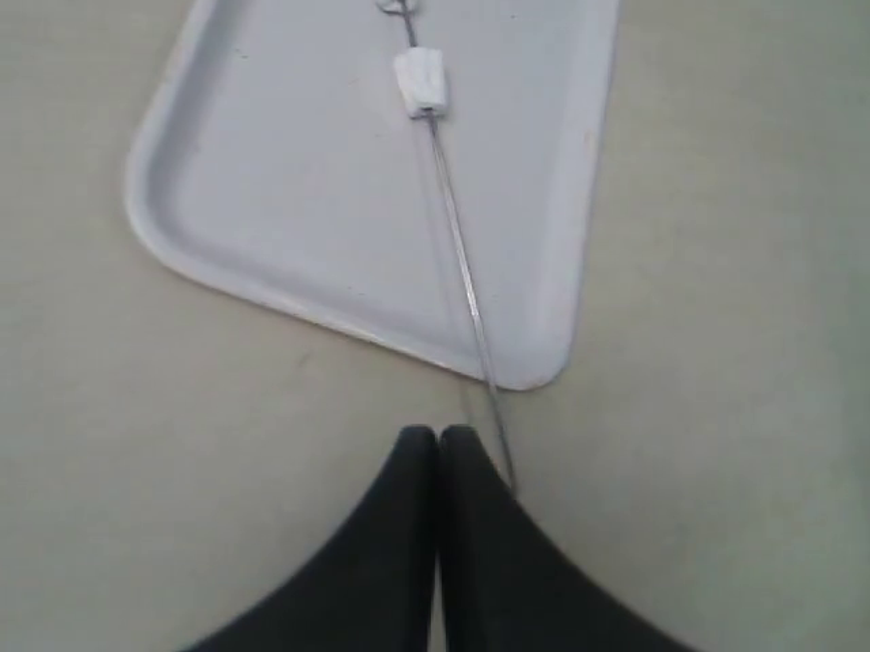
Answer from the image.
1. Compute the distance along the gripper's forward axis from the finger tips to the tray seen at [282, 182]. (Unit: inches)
6.0 inches.
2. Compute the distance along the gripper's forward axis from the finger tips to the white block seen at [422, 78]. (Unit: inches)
8.3 inches.
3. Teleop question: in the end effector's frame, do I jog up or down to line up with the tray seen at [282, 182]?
Up.
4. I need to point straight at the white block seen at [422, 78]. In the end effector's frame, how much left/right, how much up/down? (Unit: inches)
Left 0.3 inches, then up 2.3 inches.
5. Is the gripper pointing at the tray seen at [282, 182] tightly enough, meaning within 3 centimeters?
Nope.
